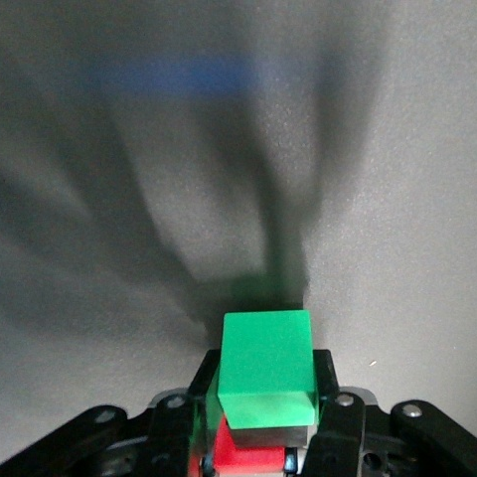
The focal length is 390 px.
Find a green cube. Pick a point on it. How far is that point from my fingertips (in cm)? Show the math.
Where the fingertips would meet: pixel (270, 388), depth ≈ 16.4 cm
Green cube: pixel (267, 375), depth ≈ 13.3 cm
Ahead = object depth − fingertip depth = 13.3 − 16.4 = -3.1 cm
Right of the fingertips ≈ 0.1 cm
Down from the fingertips ≈ -1.7 cm
Distance = √(ahead² + right² + down²) = √((-3.1)² + 0.1² + (-1.7)²) = 3.5 cm
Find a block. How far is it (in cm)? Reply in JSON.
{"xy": [233, 461], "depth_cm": 15.7}
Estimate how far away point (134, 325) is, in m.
0.162
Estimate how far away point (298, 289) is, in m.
0.159
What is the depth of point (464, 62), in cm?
10.3
